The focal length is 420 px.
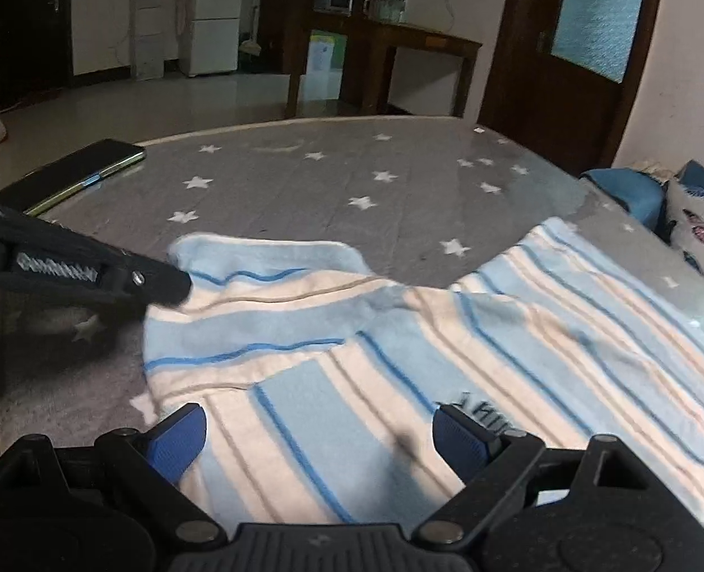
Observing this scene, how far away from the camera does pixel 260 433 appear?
0.162 meters

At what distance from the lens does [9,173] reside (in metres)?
1.699

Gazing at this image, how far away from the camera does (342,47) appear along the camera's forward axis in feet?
13.163

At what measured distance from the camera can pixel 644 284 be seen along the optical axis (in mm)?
344

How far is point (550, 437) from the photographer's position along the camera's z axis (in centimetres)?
18.4

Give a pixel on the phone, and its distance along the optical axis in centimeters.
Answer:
(78, 176), 30.9 centimeters

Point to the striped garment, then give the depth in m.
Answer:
(431, 347), 0.217 m

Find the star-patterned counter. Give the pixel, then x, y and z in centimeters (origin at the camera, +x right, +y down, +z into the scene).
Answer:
[319,185], at (-2.8, -9.0, 36.2)

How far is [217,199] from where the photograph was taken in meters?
0.319

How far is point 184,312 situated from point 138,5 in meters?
4.346

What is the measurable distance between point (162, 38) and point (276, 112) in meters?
1.844

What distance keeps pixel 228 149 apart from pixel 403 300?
280 mm

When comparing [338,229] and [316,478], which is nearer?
[316,478]

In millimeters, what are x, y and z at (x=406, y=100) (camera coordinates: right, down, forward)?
(392, -1281, 2650)

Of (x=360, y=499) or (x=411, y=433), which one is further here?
(x=411, y=433)

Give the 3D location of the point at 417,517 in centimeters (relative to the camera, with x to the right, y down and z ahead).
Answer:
(2.8, 9.2, 14.6)

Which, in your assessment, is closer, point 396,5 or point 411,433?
point 411,433

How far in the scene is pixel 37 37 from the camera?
8.482 feet

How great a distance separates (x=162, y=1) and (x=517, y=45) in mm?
3303

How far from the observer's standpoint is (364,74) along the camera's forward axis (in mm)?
2922
